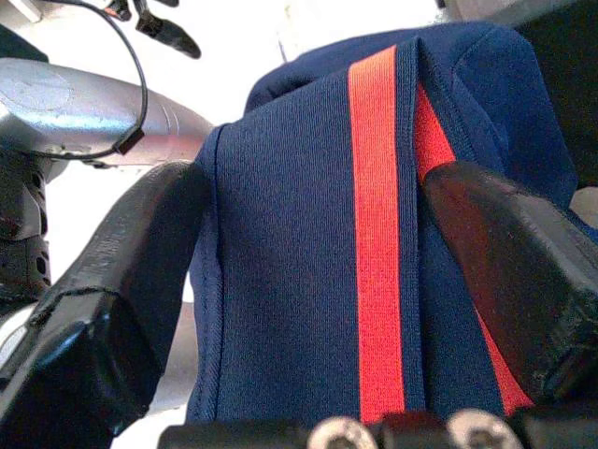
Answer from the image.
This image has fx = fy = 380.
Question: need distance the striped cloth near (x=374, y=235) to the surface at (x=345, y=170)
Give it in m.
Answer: 0.019 metres.

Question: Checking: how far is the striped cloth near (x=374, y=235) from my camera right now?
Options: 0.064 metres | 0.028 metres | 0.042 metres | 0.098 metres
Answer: 0.098 metres

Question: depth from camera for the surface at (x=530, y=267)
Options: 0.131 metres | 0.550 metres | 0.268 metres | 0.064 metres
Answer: 0.064 metres

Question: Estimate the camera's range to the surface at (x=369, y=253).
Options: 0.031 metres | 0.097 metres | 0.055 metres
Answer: 0.097 metres

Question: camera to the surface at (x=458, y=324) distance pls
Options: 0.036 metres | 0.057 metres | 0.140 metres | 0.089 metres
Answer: 0.089 metres

